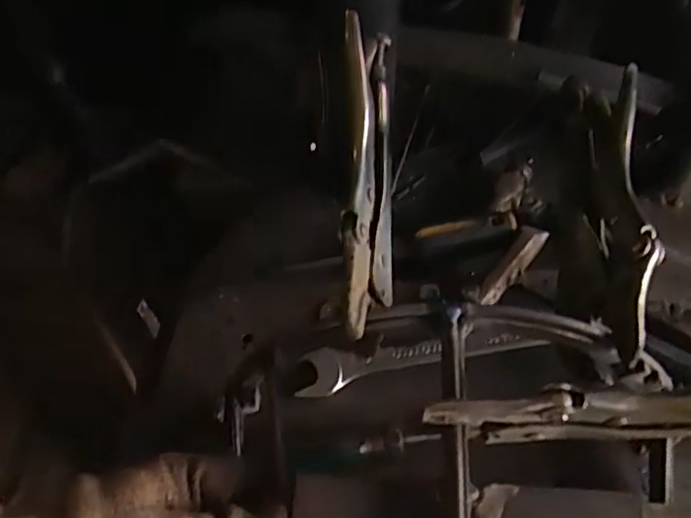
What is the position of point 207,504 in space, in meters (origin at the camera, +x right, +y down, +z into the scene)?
(-0.060, 0.108, 0.269)

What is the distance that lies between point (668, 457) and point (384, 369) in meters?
0.164

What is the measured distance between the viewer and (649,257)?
0.299 meters

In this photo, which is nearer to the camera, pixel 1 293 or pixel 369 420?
pixel 369 420

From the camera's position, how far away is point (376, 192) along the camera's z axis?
0.317m

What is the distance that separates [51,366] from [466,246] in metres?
0.972

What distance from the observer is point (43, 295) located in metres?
1.125

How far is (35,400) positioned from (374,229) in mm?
1080

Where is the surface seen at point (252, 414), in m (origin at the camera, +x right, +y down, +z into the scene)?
(-0.056, 0.094, 0.373)

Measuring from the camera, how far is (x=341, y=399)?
385mm

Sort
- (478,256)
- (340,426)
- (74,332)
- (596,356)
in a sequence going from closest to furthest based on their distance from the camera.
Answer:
(596,356), (340,426), (478,256), (74,332)

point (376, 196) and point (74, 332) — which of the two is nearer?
point (376, 196)

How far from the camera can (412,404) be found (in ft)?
1.212

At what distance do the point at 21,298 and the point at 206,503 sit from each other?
101.9 cm

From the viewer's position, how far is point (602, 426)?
0.831 feet

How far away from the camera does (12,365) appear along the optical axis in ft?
3.805

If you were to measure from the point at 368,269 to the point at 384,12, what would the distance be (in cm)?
15.6

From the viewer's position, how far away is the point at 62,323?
3.705ft

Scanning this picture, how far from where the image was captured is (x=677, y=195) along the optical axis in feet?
1.652

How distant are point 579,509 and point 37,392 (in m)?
1.141

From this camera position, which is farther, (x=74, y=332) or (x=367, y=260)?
(x=74, y=332)

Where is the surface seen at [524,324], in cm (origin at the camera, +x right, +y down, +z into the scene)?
(8.4, 3.0, 28.8)

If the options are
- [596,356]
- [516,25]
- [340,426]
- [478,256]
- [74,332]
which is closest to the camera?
[596,356]
